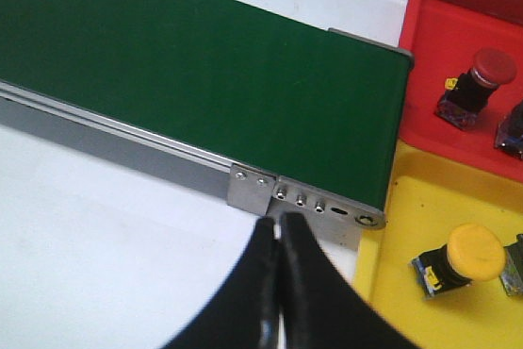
For the yellow tray near (470, 324) versus the yellow button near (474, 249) in the camera frame, the vertical direction is down.
Pushing the red tray near (460, 12) to the yellow tray near (470, 324) moves it, in depth from the camera, closer
toward the red tray near (460, 12), the camera-relative depth direction for the yellow button: farther
For horizontal centring in the image, the yellow button has to move to the left.
Answer: to be horizontally centred in the photo, the yellow tray near (470, 324) moves left.
